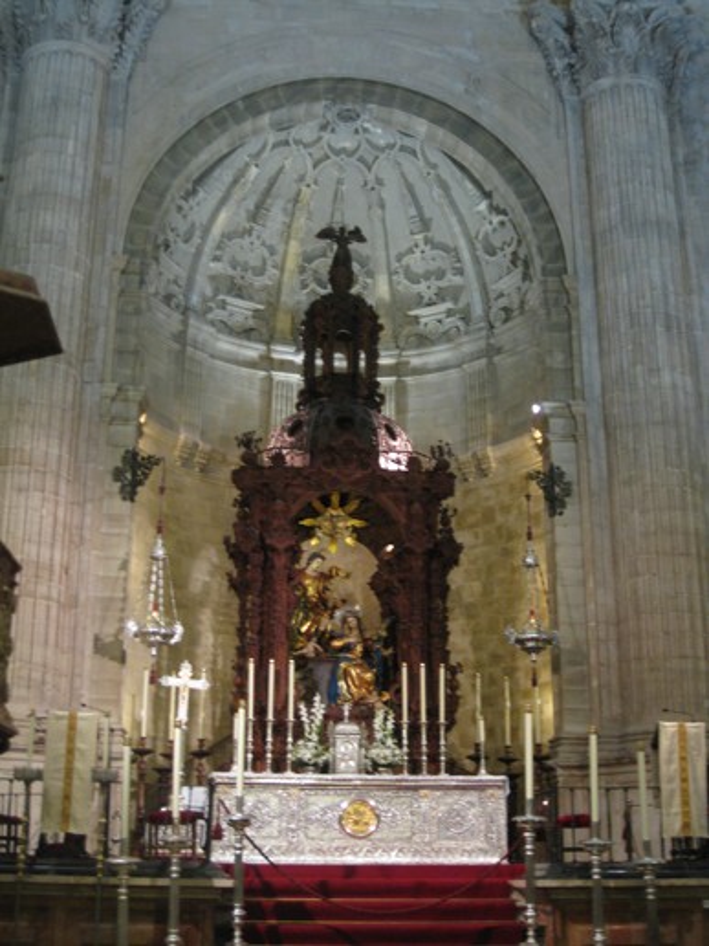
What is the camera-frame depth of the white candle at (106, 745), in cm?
955.5
